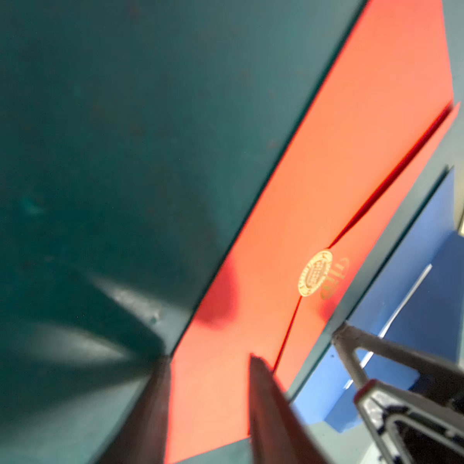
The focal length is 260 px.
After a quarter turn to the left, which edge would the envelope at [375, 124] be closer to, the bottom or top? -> top
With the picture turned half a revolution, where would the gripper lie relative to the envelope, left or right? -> right
